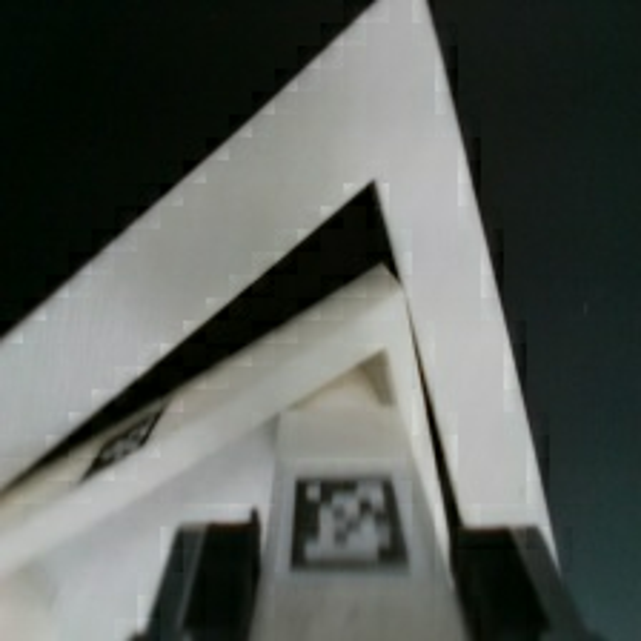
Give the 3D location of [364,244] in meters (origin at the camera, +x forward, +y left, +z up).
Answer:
(0.138, -0.012, 0.012)

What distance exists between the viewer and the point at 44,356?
0.117m

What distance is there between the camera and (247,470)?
130 millimetres

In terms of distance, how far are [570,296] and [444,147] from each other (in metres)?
0.061

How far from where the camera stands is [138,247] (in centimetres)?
11.2

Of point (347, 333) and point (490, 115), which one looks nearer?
point (347, 333)

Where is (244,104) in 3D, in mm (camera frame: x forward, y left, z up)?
(136, 24, 36)

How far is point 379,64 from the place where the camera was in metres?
0.106

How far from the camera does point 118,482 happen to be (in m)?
0.118

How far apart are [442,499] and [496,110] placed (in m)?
0.066

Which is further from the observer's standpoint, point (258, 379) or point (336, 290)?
point (336, 290)

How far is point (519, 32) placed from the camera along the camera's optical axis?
131 mm

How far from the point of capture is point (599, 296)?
0.140 meters

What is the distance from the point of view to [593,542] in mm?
150

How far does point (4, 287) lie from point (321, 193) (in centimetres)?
11.0

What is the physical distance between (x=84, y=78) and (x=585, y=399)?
0.542ft

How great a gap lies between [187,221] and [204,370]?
1.57 inches

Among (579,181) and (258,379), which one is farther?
(579,181)

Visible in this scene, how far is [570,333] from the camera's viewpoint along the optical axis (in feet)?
0.465

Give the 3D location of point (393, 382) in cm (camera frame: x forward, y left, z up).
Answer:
(11.5, -1.7, -1.0)

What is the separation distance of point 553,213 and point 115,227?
5.30 inches
